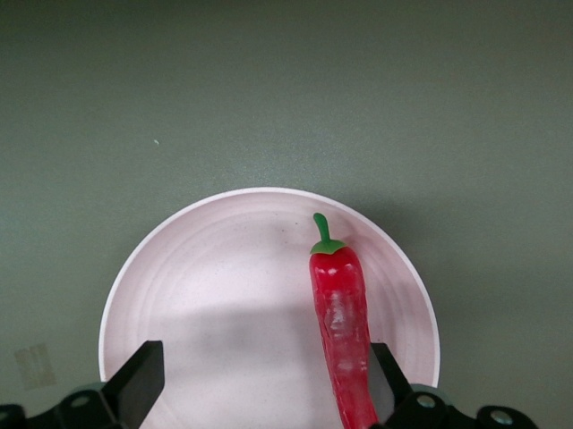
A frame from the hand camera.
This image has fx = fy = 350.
Question: Please report the distance between the lens and pixel (333,30).
(a) 42.1 cm
(b) 80.9 cm
(c) 11.4 cm
(d) 21.9 cm
Answer: d

Question: What depth does the camera see pixel (250,403) at?
(a) 46.9 cm
(b) 10.6 cm
(c) 22.3 cm
(d) 98.6 cm
Answer: c

Question: In this picture, how far from the camera is pixel (217,382)?
(a) 188.7 cm
(b) 45.5 cm
(c) 22.3 cm
(d) 92.6 cm
Answer: c

Question: how far away is pixel (18,192) from pixel (166,328)
(a) 50.6 cm
(b) 13.4 cm
(c) 98.4 cm
(d) 26.1 cm
Answer: b

Question: From the viewpoint of this shot, is pixel (545,178) under 30 cm away?
(a) No
(b) Yes
Answer: b

Question: How far is pixel (59,148) from me, looking through this camera?
(a) 22.7 cm
(b) 10.5 cm
(c) 7.1 cm
(d) 15.4 cm
Answer: a

Question: Range to pixel (166,328)?
(a) 47.9 cm
(b) 22.2 cm
(c) 10.3 cm
(d) 103.6 cm
Answer: b

Question: 30 cm: is pixel (18,192) farther than that from the camera?
(a) Yes
(b) No
Answer: b

